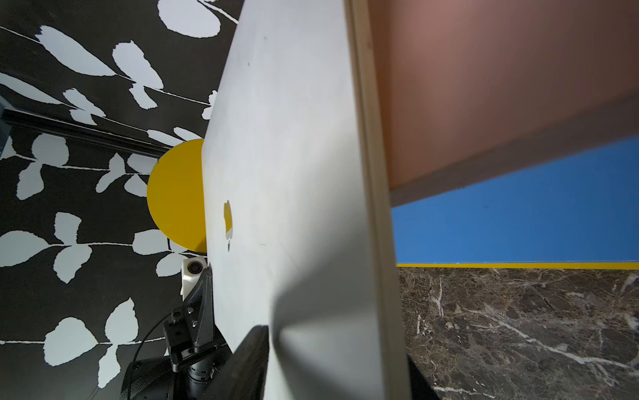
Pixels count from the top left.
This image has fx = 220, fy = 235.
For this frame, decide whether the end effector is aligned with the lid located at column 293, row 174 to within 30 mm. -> No.
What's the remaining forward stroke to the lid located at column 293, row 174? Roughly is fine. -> 13 mm.
